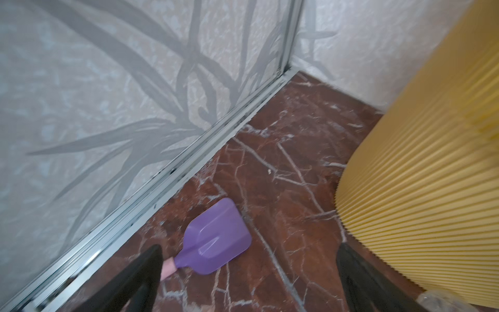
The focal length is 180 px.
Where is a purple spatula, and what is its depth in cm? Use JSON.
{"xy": [217, 237], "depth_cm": 23.5}
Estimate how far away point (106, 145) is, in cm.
24.3
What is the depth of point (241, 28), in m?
0.332
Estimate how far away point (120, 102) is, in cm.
22.9
